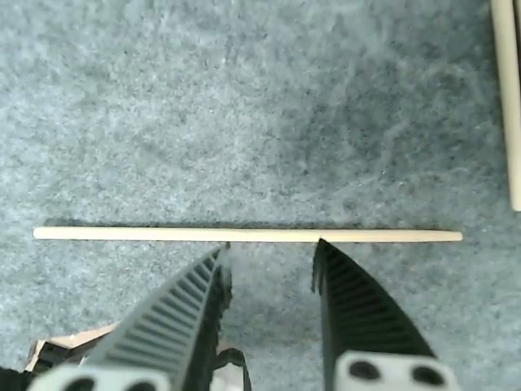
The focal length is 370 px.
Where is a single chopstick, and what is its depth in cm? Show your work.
Pixel: (245, 235)
Opposite edges: (33, 233), (462, 237)
Span in pixels = √((462 - 33)² + (237 - 233)²) = 429 px
Actual span ≈ 20.0 cm
Distance = focal length · actual span / span in pixels = 370 · 20.0 / 429 = 17.2 cm
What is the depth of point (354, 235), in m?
0.171
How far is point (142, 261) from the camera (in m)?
0.182
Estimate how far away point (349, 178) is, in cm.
15.8
